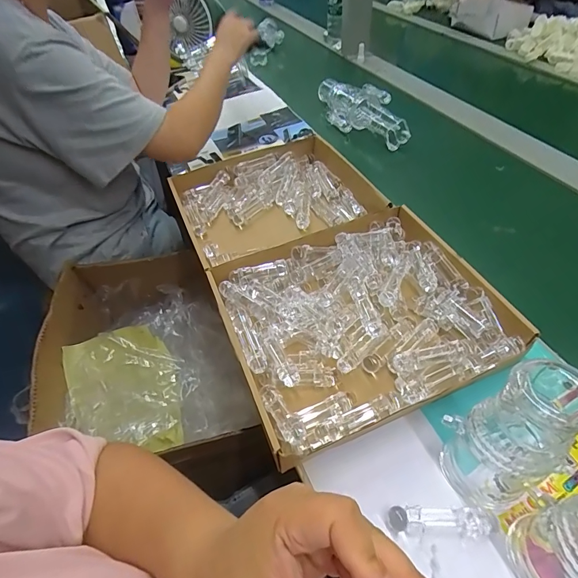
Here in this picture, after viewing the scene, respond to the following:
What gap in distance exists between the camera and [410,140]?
82.0 cm

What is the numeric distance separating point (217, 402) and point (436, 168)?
663mm

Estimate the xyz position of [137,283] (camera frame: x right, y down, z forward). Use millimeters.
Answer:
(-324, -12, 823)

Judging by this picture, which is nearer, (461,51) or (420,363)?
(420,363)

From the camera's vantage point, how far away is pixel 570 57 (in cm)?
105.1

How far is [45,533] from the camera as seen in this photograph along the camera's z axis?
245 mm

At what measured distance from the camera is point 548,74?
104.8 cm

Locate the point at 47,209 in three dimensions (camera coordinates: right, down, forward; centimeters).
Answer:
(-48.0, -15.8, 76.6)

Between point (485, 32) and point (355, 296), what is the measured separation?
125.2 centimetres

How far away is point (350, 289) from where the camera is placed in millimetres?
519

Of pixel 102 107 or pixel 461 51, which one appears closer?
pixel 102 107

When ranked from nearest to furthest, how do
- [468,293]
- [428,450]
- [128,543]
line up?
[128,543] < [428,450] < [468,293]

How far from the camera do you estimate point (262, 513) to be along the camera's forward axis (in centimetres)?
20.0

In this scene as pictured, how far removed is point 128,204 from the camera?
850 mm

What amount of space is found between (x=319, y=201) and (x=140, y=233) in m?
0.41

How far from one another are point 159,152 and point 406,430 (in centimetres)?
61.4

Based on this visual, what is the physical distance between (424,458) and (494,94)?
1.42 m

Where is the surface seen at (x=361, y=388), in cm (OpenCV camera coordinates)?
(8.6, 11.8, 45.7)

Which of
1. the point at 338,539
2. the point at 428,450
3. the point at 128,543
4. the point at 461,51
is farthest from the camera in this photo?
the point at 461,51

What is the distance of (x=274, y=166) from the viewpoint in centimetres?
72.1

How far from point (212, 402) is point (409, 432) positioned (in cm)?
41.4

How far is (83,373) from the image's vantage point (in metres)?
0.72
